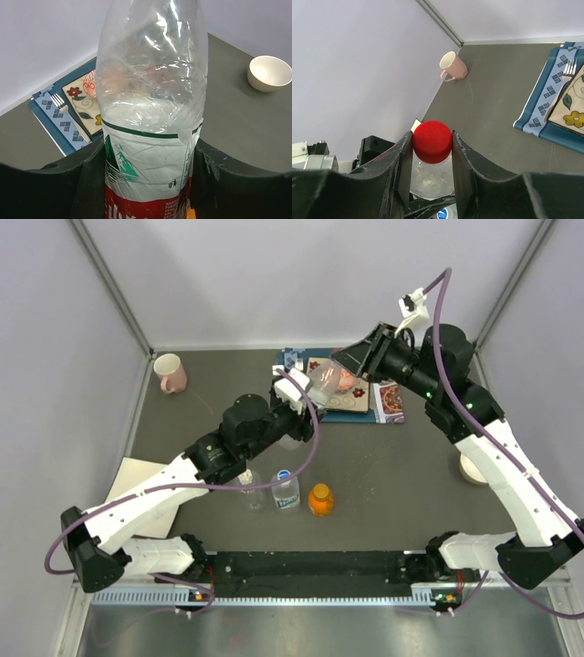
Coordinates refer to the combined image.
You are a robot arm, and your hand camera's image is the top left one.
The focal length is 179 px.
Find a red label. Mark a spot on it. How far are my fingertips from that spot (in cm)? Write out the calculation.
Where the fingertips would meet: at (149, 132), depth ≈ 14.9 cm
Red label: at (141, 207), depth ≈ 8.5 cm
Forward = object depth - fingertip depth = 8.5 - 14.9 = -6.4 cm
Right of the fingertips ≈ -0.4 cm
Down from the fingertips ≈ 2.8 cm
Straight-line distance = √(forward² + right² + down²) = √((-6.4)² + (-0.4)² + 2.8²) = 7.0 cm
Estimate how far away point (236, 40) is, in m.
0.676
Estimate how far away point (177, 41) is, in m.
0.077
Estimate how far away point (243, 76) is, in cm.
58.0
